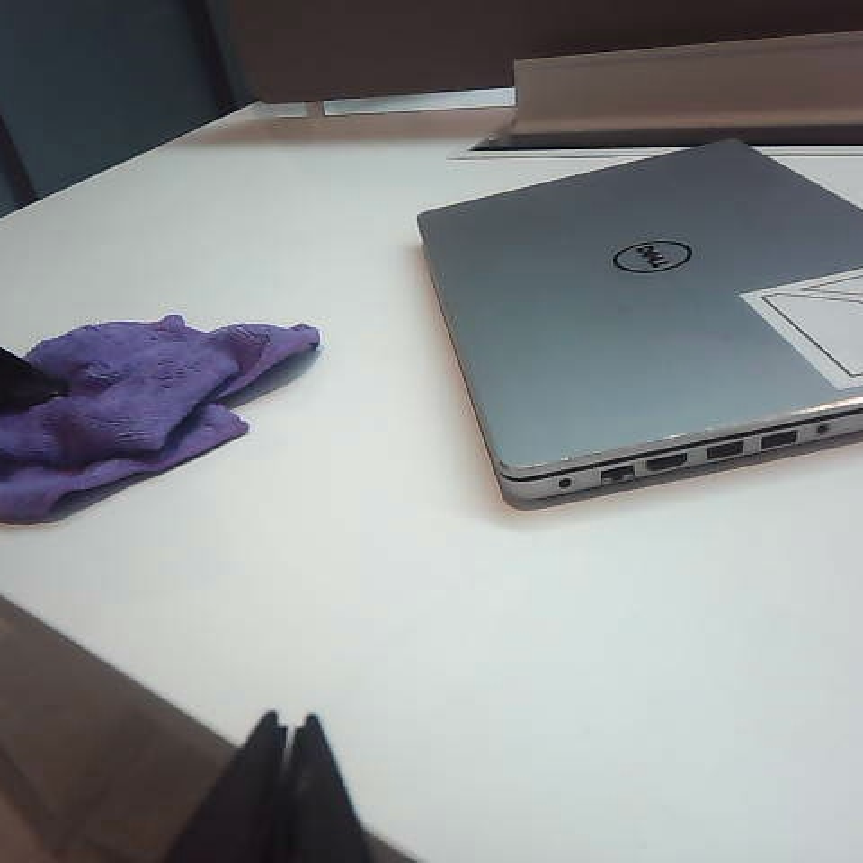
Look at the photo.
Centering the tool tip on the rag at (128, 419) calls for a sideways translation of 12 centimetres to the left.
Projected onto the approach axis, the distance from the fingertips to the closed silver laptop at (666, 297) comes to 32 centimetres.
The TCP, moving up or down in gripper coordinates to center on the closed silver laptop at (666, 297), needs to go 8 centimetres down.
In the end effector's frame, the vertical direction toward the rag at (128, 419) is down.
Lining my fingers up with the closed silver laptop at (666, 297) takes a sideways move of 15 centimetres to the right.
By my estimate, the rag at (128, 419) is 42 centimetres from the camera.
